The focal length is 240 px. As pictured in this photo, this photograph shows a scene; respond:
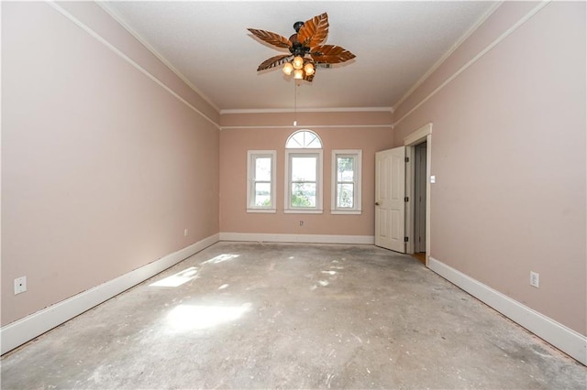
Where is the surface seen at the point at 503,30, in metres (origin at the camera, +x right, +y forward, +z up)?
(2.03, 2.31, 1.60)

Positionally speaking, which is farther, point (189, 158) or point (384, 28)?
point (189, 158)

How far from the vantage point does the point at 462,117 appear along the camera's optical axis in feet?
9.55

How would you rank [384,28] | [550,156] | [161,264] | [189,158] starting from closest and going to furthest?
1. [550,156]
2. [384,28]
3. [161,264]
4. [189,158]

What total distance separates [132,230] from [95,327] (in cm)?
114

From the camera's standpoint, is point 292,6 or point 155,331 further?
point 292,6

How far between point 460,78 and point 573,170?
70.2 inches

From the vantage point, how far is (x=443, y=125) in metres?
3.32

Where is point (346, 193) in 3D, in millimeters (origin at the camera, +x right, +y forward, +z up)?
(1210, 5473, 32)

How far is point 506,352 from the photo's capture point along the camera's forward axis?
1717 mm

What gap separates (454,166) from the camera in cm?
308

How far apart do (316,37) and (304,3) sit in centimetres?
43

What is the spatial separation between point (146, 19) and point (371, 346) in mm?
3881

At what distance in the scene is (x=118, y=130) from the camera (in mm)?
2656

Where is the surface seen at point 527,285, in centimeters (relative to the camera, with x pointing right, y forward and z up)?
(201, 205, -78)

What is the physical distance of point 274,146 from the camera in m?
5.49

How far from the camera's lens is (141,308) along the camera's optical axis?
231cm

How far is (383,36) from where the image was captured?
2.89 metres

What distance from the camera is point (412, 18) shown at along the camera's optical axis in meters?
2.61

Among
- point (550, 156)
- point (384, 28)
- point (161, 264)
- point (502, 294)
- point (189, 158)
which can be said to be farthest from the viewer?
point (189, 158)

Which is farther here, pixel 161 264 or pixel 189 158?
pixel 189 158

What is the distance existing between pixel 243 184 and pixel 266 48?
3.02 metres

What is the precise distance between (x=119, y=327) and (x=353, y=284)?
7.94ft
